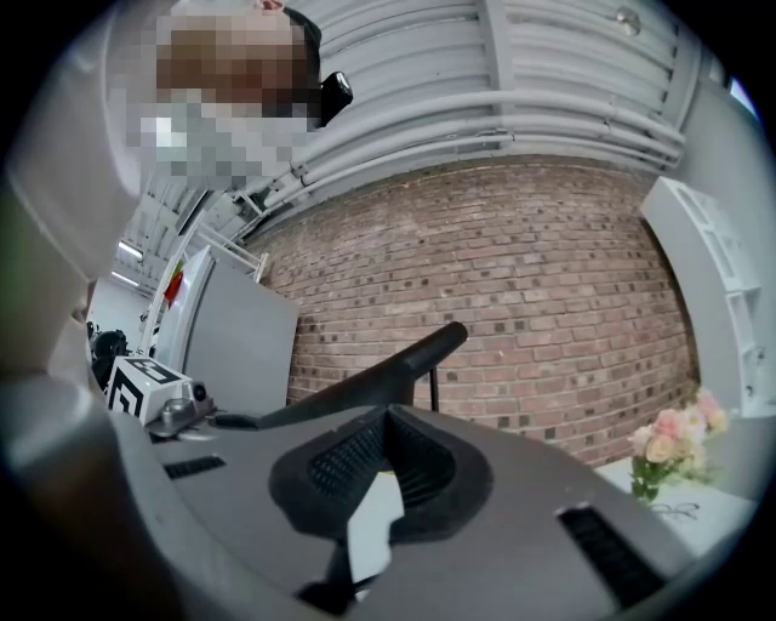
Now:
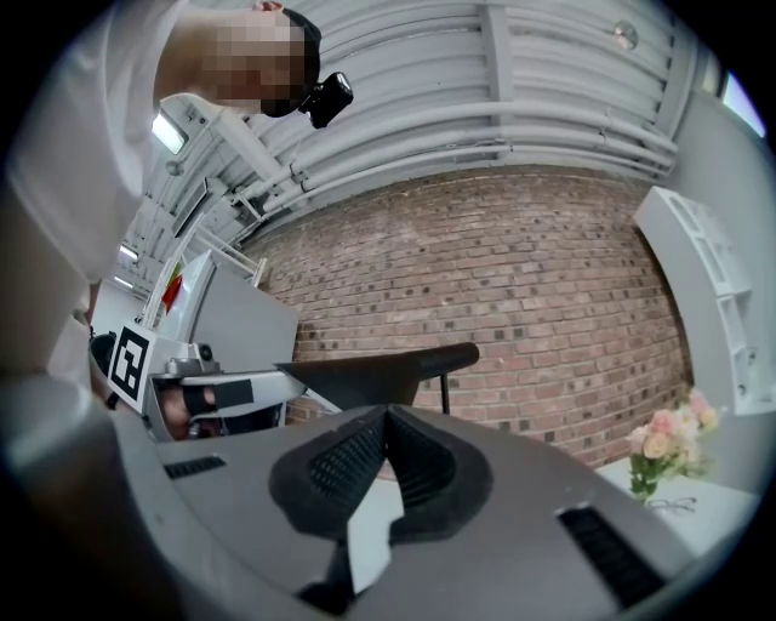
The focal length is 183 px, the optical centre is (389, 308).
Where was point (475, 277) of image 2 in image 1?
[476, 268]
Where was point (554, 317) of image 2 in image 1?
[557, 309]
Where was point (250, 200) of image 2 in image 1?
[251, 196]
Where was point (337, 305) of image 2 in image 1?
[337, 297]
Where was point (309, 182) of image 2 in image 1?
[309, 176]
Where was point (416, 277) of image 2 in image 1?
[415, 269]
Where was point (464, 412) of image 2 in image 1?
[463, 407]
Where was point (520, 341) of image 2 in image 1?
[521, 334]
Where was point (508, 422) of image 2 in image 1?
[507, 417]
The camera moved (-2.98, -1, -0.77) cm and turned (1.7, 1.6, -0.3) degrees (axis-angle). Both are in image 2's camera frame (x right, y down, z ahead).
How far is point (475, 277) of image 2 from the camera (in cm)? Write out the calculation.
In image 1: (476, 268)
Lens distortion: small
With the camera's turn undone = (476, 268) rotated by (-1.7, -1.6, 0.3) degrees = (470, 275)
Shift in x = 470 - 475 = -5 px, too small to triangulate
Estimated depth ≈ 77.8 cm
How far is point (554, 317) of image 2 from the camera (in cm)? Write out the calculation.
In image 1: (557, 309)
Lens distortion: too large to triangulate
Estimated depth ≈ 59.9 cm
